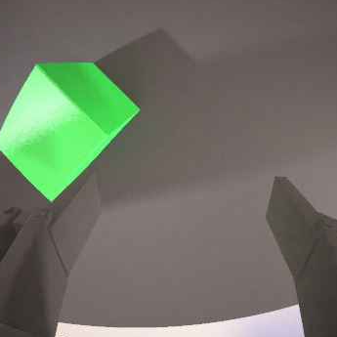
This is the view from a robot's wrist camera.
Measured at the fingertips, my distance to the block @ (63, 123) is 2.9 inches.
